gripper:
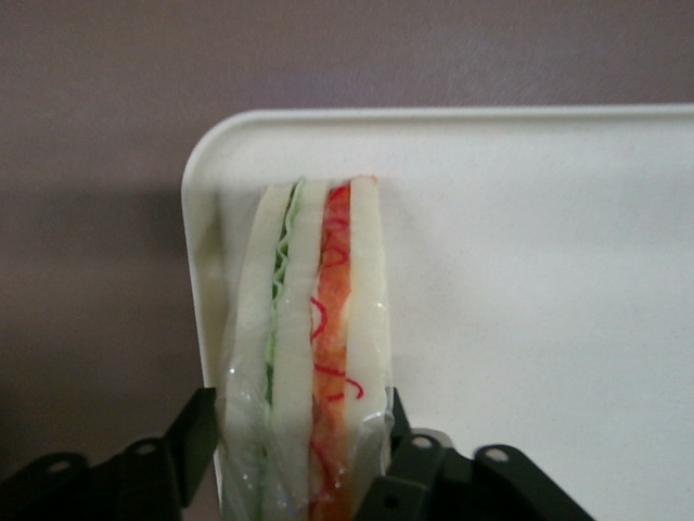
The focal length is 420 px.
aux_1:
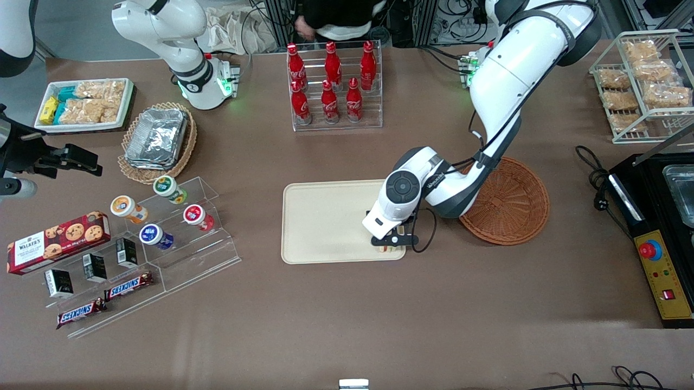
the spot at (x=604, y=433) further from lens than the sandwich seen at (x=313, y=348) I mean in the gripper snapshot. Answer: yes
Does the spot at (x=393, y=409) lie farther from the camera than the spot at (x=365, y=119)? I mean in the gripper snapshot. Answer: no
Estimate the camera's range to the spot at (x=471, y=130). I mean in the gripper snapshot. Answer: 17.3 cm
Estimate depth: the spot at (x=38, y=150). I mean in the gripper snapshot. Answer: 17.6 cm
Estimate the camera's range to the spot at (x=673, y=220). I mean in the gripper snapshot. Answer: 18.3 cm
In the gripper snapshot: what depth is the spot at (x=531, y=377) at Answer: 20.1 cm
